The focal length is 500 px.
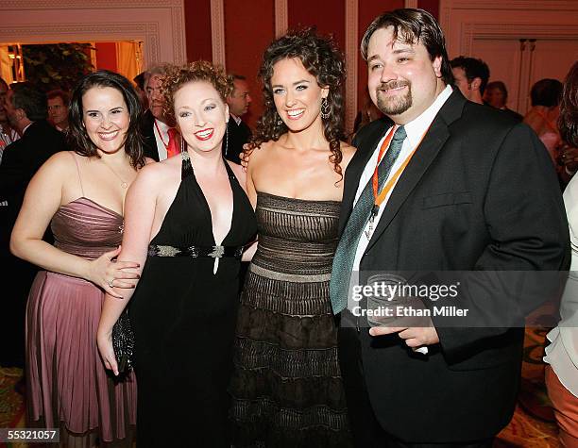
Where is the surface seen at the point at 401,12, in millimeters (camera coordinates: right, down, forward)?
(373, -700, 1663)

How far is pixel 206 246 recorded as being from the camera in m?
2.13

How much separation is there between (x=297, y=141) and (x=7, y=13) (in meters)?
6.00

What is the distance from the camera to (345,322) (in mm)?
1995

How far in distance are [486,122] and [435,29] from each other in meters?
0.41

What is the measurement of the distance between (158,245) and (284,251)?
535 millimetres

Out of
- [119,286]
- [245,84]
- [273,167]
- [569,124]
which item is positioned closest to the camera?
[569,124]

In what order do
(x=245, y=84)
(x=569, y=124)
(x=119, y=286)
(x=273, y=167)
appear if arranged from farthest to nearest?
(x=245, y=84) > (x=273, y=167) > (x=119, y=286) > (x=569, y=124)

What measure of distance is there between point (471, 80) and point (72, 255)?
11.6ft

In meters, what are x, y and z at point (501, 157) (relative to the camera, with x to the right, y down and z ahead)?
(0.59, -0.19, 1.40)

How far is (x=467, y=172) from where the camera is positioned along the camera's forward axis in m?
1.45

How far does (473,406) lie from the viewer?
5.13 ft

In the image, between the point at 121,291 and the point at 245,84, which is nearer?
the point at 121,291

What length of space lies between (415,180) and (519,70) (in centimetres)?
713

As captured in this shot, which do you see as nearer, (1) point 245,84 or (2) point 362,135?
(2) point 362,135

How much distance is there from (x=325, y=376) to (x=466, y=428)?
719 millimetres

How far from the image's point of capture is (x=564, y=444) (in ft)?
5.30

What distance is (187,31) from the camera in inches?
263

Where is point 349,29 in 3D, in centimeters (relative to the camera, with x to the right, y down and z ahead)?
(84, -267, 690)

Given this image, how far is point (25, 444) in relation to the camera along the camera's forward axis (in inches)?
108

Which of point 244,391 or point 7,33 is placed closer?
point 244,391

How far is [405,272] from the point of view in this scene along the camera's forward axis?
4.99 feet

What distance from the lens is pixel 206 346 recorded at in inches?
87.4
